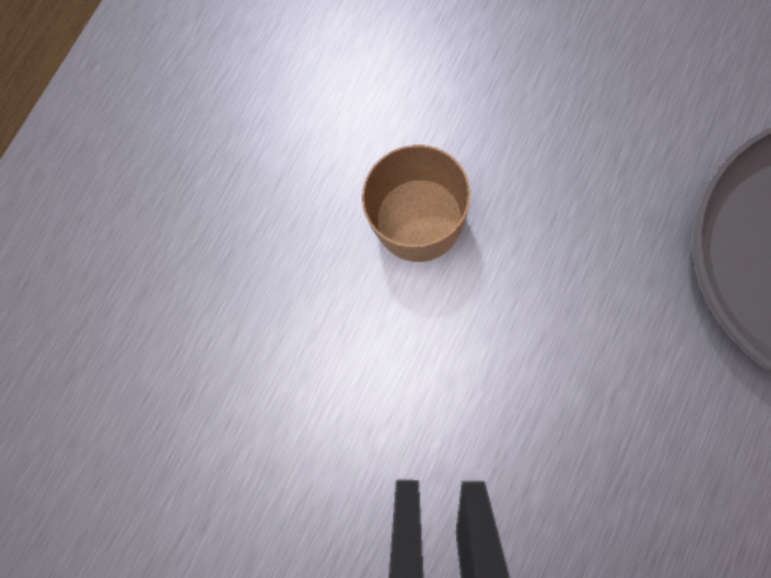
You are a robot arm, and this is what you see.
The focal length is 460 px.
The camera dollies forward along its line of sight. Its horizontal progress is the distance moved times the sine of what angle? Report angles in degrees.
13 degrees

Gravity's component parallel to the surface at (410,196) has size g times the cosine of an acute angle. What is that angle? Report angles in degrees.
90 degrees

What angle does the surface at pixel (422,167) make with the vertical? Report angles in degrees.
4 degrees

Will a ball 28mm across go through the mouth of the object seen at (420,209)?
yes

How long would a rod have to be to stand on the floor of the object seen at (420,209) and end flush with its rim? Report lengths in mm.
40mm

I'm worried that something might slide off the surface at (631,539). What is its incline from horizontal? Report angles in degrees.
0 degrees

